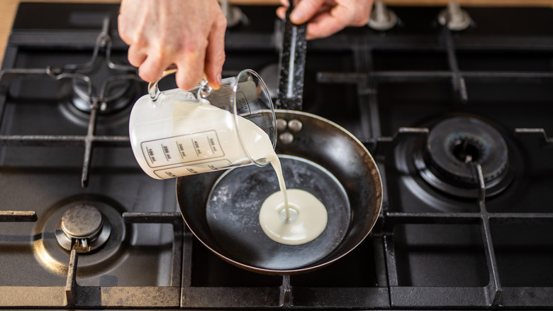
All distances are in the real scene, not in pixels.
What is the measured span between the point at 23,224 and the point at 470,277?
687mm

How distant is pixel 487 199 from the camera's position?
0.85m

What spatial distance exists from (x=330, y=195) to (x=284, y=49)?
0.85ft

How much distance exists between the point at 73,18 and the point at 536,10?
950 mm

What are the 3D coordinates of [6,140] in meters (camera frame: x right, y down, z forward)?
(-0.43, -0.02, 0.83)

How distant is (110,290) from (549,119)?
0.81 m

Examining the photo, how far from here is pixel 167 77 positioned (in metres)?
0.74

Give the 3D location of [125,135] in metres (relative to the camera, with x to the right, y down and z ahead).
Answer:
(-0.26, -0.04, 0.90)

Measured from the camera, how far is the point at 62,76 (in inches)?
35.5

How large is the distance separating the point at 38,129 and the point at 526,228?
2.75 feet

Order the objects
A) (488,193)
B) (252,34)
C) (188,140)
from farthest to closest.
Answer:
(252,34)
(488,193)
(188,140)

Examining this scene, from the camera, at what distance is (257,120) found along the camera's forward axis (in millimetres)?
723

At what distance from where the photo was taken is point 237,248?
0.78m

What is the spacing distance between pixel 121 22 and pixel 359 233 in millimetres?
434

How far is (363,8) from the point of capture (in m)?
0.93

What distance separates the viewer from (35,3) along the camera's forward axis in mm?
1050

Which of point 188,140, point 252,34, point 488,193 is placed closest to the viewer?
point 188,140

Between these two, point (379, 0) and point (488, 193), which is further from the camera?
point (379, 0)

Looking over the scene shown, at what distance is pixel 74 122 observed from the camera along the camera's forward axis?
92cm

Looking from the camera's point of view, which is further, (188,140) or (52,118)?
(52,118)

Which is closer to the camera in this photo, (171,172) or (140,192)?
(171,172)

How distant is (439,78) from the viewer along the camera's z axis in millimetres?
945

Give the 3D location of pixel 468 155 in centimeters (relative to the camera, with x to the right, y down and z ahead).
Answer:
(33, 0, 89)
